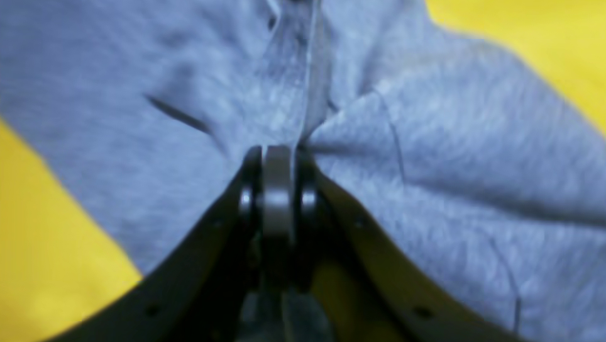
what depth is the surface at (116, 26) at
roughly 16.8 cm
Which one is closer to the lens, the surface at (420, 174) or the surface at (303, 184), in this image?
the surface at (303, 184)
please estimate depth for the surface at (156, 0)
roughly 16.9 cm
Give me the direct distance from the surface at (420, 174) to the surface at (298, 97).
roughly 6.1 cm
Please tell me the depth of the surface at (298, 97) as seen from the camera.
roughly 13.9 cm
